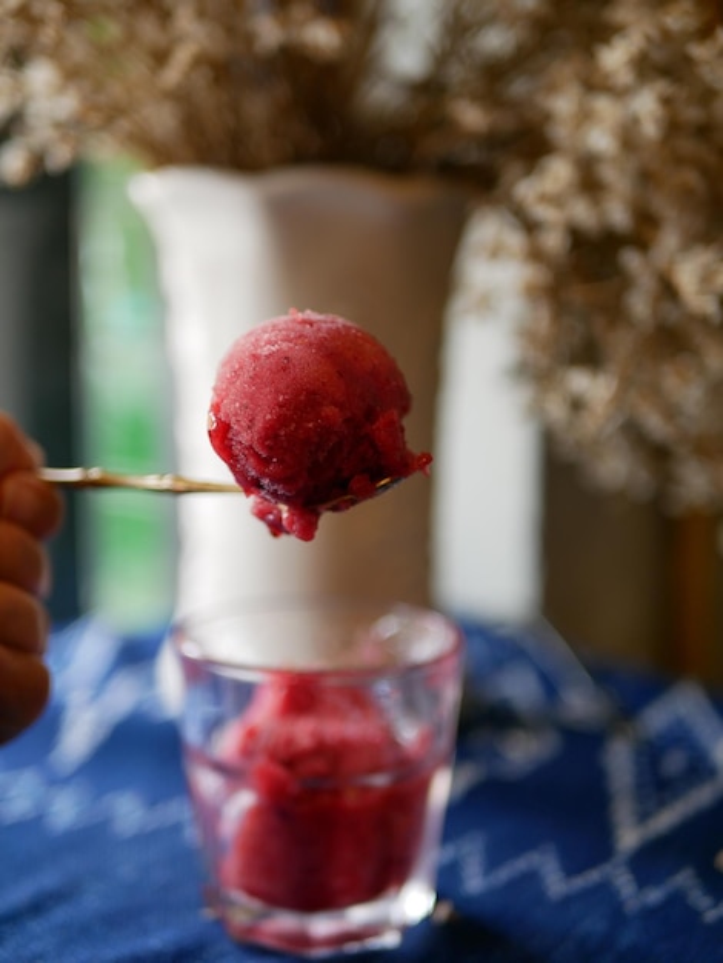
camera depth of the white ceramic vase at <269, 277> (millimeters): 522
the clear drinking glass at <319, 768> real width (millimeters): 67
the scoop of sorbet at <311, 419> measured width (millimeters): 44
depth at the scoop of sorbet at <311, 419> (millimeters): 354
